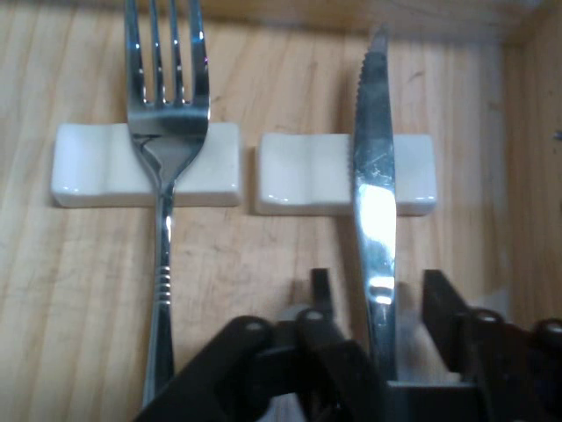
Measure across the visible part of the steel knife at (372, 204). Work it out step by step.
Real size ~ 1.7 cm
Edges: (353, 205), (395, 204)
Size in pixels = sqrt((395 - 353)**2 + (205 - 204)**2) = 42 px
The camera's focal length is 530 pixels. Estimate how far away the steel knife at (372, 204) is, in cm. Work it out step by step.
Depth = focal length * real size / size in pixels = 530 * 1.7 / 42 = 21.5 cm
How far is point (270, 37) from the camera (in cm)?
25.4
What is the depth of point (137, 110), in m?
0.208
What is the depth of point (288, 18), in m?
0.251
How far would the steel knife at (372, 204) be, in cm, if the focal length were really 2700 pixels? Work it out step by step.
Depth = focal length * real size / size in pixels = 2700 * 1.7 / 42 = 109.3 cm
